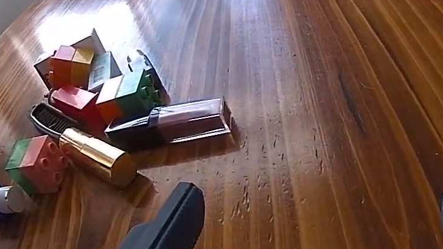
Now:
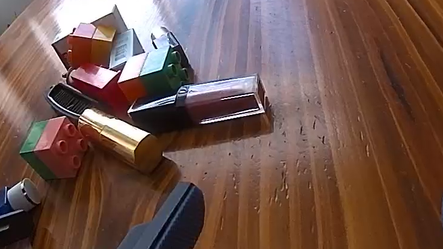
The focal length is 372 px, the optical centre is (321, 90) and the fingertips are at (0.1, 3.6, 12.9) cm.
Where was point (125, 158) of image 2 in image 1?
[103, 174]
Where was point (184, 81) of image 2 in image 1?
[156, 102]
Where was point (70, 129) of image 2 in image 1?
[52, 147]
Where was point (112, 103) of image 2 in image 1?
[90, 123]
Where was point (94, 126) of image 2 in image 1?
[74, 145]
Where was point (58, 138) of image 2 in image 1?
[41, 155]
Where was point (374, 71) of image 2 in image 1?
[331, 91]
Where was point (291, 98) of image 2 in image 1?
[254, 118]
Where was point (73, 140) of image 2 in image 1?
[55, 157]
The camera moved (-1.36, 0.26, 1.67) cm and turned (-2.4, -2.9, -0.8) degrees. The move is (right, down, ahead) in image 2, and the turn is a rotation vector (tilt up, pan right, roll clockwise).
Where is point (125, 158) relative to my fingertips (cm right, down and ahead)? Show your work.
Match in image 1: (103, 174)
Lens distortion: too large to triangulate
Depth ≈ 20.3 cm
Right of the camera ≈ -12.0 cm
Down from the camera ≈ 4.2 cm
From the fingertips = (right, down, depth) - fingertips = (-12.0, 4.2, 20.3) - (0.1, 3.6, 12.9) = (-12.1, 0.6, 7.4) cm
Between the fingers? no
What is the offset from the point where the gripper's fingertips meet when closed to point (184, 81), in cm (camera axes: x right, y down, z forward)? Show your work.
Match in image 1: (156, 102)
Lens distortion: too large to triangulate
Depth ≈ 25.6 cm
Right of the camera ≈ -9.9 cm
Down from the camera ≈ -0.6 cm
From the fingertips = (right, down, depth) - fingertips = (-9.9, -0.6, 25.6) - (0.1, 3.6, 12.9) = (-10.0, -4.2, 12.7) cm
Between the fingers? no
